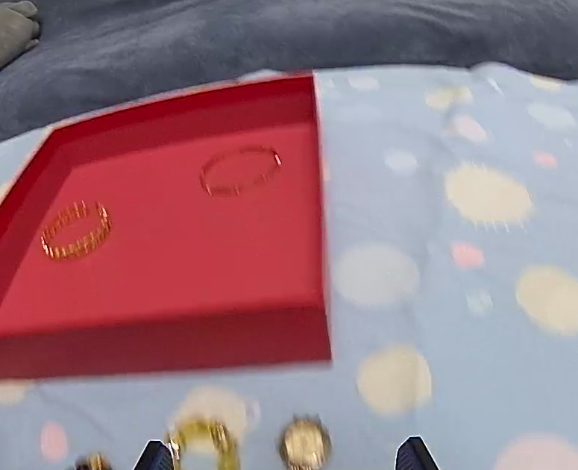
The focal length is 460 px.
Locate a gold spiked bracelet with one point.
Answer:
(77,230)

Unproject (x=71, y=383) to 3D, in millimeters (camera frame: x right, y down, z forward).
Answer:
(-124, 79, 231)

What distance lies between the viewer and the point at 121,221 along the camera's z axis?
13.19 inches

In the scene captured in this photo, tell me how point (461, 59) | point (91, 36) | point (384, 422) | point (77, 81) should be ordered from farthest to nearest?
point (91, 36)
point (77, 81)
point (461, 59)
point (384, 422)

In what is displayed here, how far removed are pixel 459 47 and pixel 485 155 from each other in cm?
60.3

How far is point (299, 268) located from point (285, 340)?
72 millimetres

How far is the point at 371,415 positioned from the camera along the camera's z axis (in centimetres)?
19.3

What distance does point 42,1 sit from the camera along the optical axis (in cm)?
122.9

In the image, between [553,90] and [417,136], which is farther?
[553,90]

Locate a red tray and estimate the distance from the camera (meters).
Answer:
[147, 348], 0.207 meters

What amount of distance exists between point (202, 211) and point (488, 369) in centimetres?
21.5

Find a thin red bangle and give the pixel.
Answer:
(241, 169)

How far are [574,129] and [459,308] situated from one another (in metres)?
0.247

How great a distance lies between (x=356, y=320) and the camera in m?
0.234

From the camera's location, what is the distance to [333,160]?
0.349m

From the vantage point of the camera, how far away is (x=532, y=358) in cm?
20.0

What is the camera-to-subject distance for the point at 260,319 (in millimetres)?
191

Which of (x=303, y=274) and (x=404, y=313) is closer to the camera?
(x=404, y=313)

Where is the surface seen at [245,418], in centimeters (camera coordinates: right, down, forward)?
(-2.0, 8.4, 20.1)

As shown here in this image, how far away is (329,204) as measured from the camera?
0.310 m
